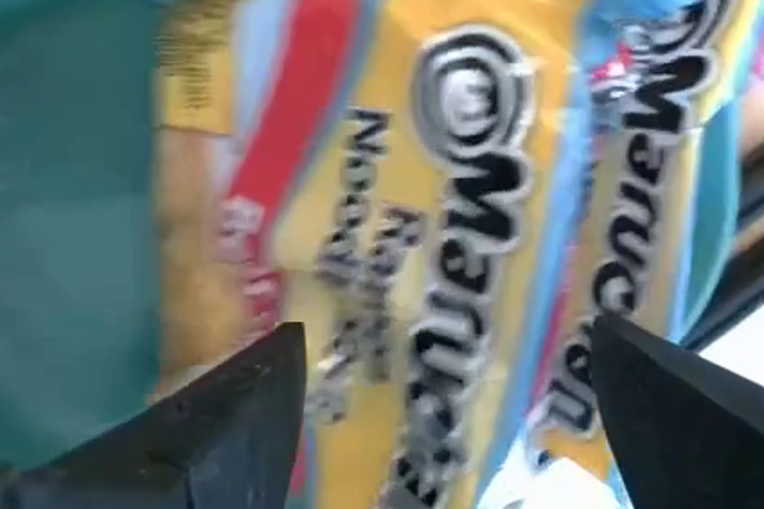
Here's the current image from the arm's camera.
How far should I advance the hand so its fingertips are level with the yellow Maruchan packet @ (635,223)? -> The yellow Maruchan packet @ (635,223) is 0.019 m ahead.
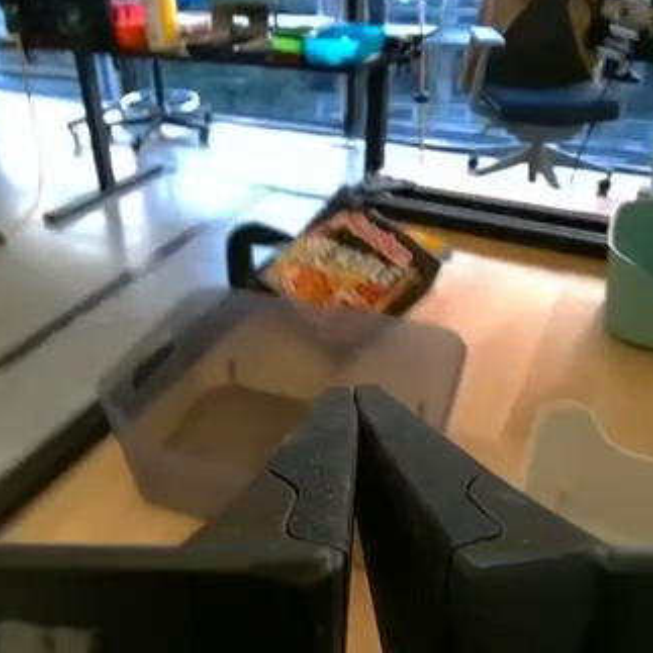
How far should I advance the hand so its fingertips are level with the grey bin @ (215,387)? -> The grey bin @ (215,387) is 0.351 m ahead.
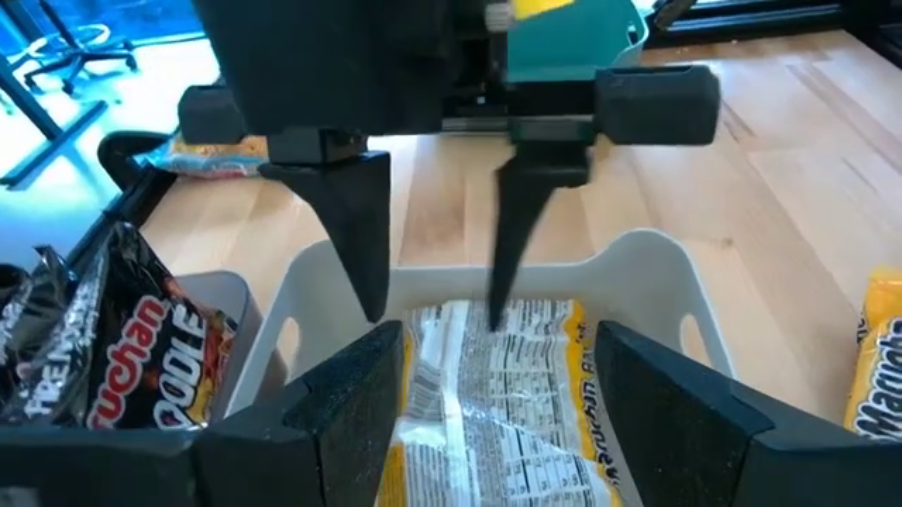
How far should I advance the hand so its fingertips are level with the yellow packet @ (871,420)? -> The yellow packet @ (871,420) is 0.067 m ahead.
